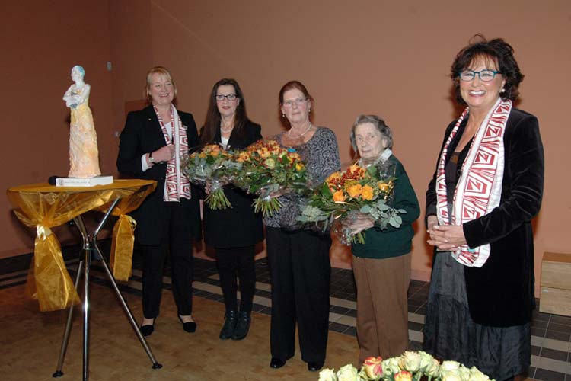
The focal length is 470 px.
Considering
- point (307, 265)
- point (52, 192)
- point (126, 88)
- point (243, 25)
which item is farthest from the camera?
point (126, 88)

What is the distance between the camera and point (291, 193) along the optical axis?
2.37 metres

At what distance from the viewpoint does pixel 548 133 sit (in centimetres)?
392

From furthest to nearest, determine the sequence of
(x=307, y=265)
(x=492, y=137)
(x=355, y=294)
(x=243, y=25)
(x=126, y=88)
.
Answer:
(x=126, y=88)
(x=243, y=25)
(x=355, y=294)
(x=307, y=265)
(x=492, y=137)

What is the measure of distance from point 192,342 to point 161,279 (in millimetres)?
508

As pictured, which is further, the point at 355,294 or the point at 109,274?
the point at 355,294

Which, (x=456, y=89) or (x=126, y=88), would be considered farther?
(x=126, y=88)

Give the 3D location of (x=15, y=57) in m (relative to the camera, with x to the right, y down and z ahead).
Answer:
(-3.50, -1.72, 6.05)

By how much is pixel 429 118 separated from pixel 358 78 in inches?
34.3

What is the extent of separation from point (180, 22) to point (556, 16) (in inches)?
174

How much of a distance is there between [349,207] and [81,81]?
1.75 m

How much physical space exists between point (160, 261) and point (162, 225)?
0.29 m

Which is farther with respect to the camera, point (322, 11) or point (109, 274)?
point (322, 11)

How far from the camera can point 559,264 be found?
3684 millimetres

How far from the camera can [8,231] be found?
613 centimetres

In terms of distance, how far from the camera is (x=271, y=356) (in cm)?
299

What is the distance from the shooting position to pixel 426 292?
4277mm

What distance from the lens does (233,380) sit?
2725mm

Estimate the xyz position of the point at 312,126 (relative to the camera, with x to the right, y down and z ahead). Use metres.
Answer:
(0.16, -0.37, 2.71)

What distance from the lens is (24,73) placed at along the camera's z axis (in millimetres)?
6160

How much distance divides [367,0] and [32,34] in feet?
14.6

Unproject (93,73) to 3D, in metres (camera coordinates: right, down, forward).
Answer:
(-2.88, -1.75, 6.99)

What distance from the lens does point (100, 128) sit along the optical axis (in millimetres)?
7152
